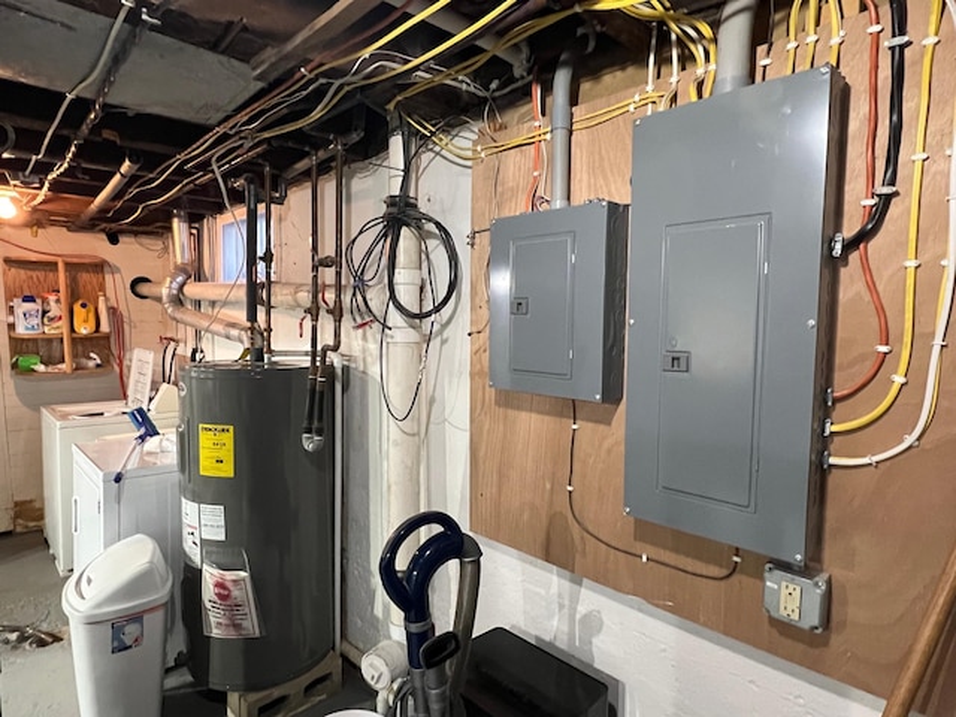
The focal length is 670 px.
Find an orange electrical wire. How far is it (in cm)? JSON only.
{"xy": [535, 145], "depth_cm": 165.6}
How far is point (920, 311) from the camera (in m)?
1.162
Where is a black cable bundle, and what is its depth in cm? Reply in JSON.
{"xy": [387, 262], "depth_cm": 204.0}
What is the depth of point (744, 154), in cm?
123.4
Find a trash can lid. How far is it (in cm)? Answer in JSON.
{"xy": [118, 581], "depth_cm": 196.5}
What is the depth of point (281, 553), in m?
2.140
